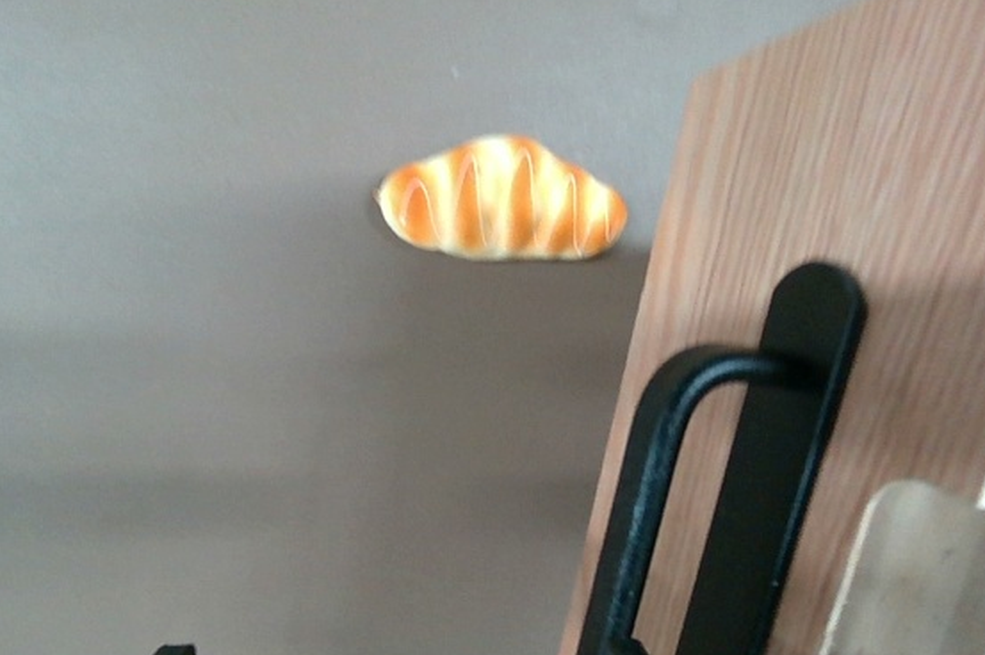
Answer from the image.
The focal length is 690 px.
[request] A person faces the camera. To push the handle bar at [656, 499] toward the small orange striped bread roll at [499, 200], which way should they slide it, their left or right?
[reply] right
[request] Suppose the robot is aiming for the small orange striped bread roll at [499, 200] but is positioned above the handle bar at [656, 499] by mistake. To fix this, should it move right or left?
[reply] left
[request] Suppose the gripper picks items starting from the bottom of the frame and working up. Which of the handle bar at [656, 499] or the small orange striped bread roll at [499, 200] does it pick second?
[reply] the small orange striped bread roll
